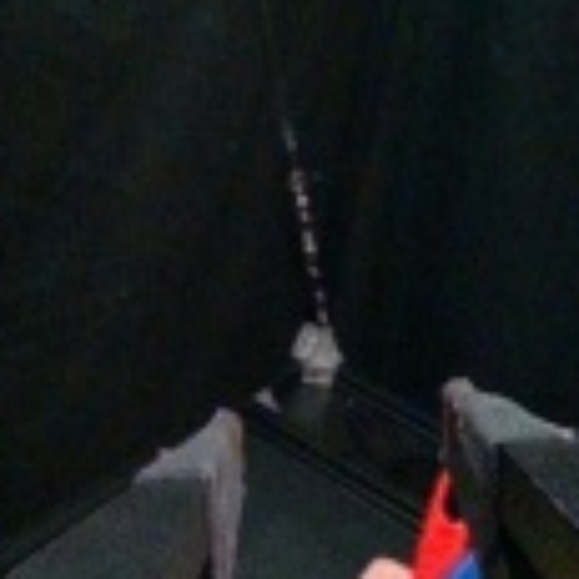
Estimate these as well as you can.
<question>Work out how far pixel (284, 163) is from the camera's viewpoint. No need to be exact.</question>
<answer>89 centimeters</answer>
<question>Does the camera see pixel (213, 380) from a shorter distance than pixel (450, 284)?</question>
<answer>Yes</answer>
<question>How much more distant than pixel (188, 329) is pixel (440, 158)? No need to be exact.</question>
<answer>20 centimeters</answer>
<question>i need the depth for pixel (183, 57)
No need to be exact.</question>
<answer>70 centimeters</answer>
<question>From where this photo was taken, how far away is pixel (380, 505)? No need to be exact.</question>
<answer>84 centimeters</answer>
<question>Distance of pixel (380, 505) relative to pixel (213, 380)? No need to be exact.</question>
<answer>21 centimeters</answer>
